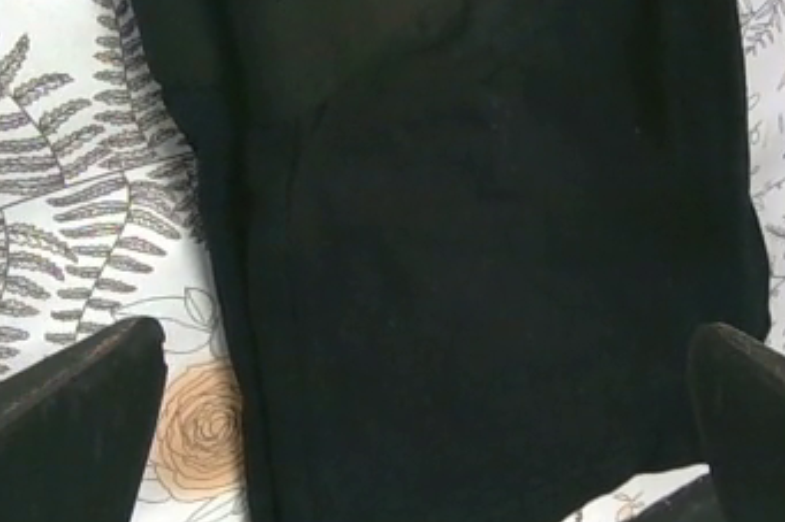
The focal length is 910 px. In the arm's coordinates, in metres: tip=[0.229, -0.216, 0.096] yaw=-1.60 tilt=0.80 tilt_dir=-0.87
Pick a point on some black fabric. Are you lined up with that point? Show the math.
Black fabric: pixel (447, 54)
Spot straight below the gripper: (230, 217)
Offset right in the image ≈ 0.058 m
Offset up in the image ≈ 0.031 m
Image right, in the arm's axes = (cos(yaw), sin(yaw)) = (cos(-1.60), sin(-1.60)) = (-0.029, -1.000)
Image up, in the arm's axes = (-sin(yaw), cos(yaw)) = (1.000, -0.029)
Move = offset right × image right + offset up × image up = 0.058 × (-0.029, -1.000) + 0.031 × (1.000, -0.029) = (0.029, -0.059) m
Goal = tip + move = (0.229, -0.216) + (0.029, -0.059) = (0.258, -0.275) m
Length of the move = √(0.029² + (-0.059)²) = 0.066 m
Lined up (within 0.02 m)? 0.066 ≥ 0.02, so no
